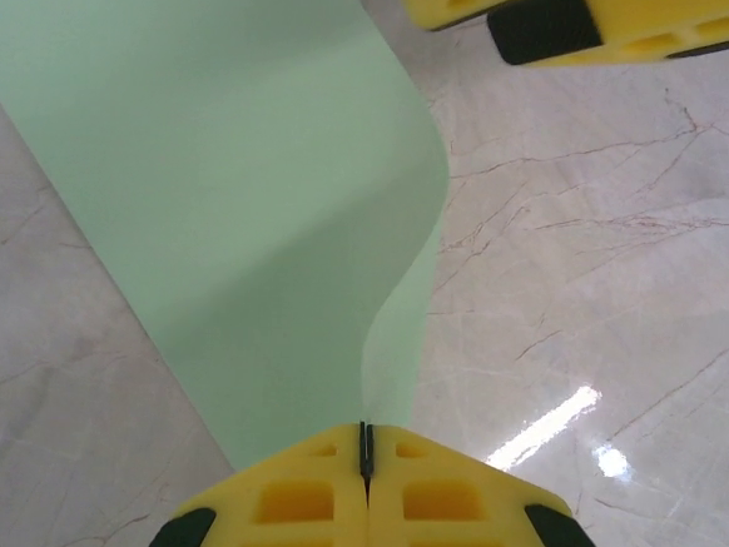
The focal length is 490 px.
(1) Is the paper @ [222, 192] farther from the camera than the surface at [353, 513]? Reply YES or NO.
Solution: YES
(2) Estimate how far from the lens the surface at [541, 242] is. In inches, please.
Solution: 6.4 in
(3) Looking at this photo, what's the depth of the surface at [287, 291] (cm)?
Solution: 14.6 cm
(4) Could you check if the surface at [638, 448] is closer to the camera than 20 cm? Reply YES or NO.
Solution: YES
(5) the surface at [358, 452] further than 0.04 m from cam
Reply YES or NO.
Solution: YES
